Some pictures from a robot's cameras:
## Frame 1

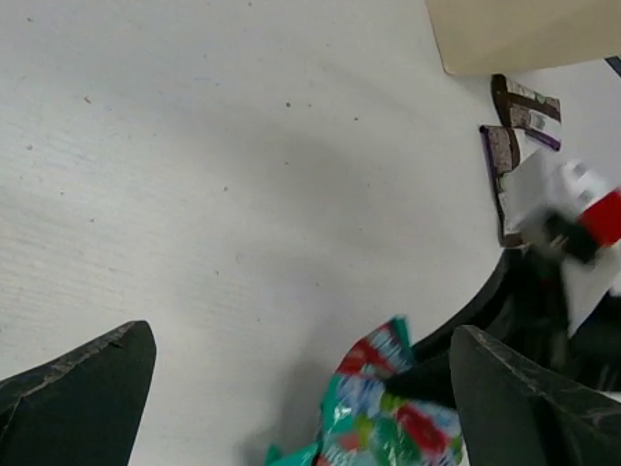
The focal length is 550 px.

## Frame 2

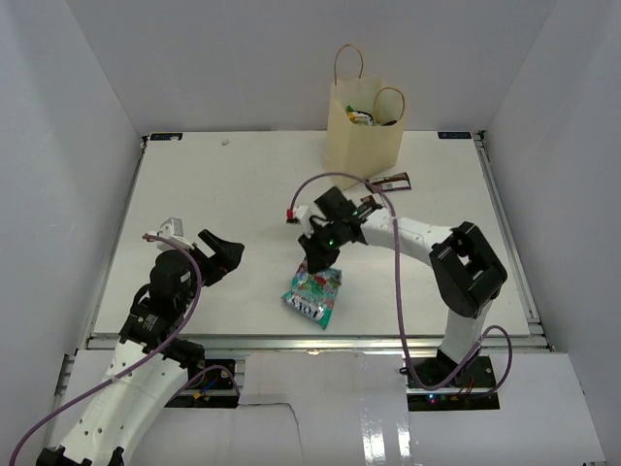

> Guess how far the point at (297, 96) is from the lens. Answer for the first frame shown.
about 0.408 metres
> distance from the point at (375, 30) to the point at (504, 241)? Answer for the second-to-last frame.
about 0.244 metres
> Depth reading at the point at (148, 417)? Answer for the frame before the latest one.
about 0.294 metres
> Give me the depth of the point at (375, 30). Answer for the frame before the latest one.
about 0.477 metres
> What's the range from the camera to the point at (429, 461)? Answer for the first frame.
about 0.336 metres
